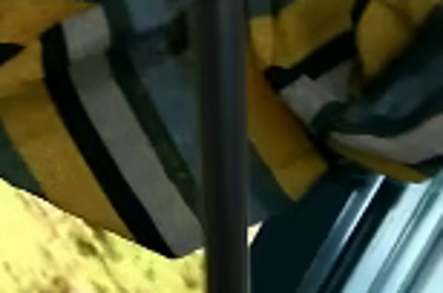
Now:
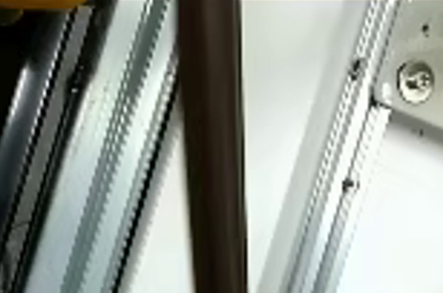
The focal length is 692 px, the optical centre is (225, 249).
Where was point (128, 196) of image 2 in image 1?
[399, 290]
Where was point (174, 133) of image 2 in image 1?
[439, 252]
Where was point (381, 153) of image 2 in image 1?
out of view
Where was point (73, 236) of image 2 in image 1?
out of view
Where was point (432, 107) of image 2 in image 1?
out of view
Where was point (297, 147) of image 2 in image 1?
out of view
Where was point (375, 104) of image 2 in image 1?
out of view
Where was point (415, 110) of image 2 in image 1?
out of view
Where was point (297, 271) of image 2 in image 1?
out of view
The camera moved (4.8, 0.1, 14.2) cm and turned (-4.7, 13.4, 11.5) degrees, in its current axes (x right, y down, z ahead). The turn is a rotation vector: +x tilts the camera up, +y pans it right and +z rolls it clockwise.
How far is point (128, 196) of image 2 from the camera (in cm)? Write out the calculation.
In image 1: (399, 290)
Lens distortion: small
Corrected for the turn = (399, 290) rotated by (4.7, -13.4, -11.5) degrees = (233, 214)
Shift in x = 233 - 128 = 105 px
Pixels from centre = 233 - 225 = 8 px
Depth = (focal length × move right - pixels from centre × move ahead) / shift = (692 × 4.8 - 8 × 14.2) / 105 = (3321.6 - 113.6) / 105 = 3208 / 105 = 30.6 cm
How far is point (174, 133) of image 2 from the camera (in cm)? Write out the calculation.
In image 1: (439, 252)
Lens distortion: small
Corrected for the turn = (439, 252) rotated by (4.7, -13.4, -11.5) degrees = (263, 171)
Shift in x = 263 - 174 = 89 px
Pixels from centre = 263 - 225 = 38 px
Depth = (focal length × move right - pixels from centre × move ahead) / shift = (692 × 4.8 - 38 × 14.2) / 89 = (3321.6 - 539.6) / 89 = 2782 / 89 = 31.3 cm
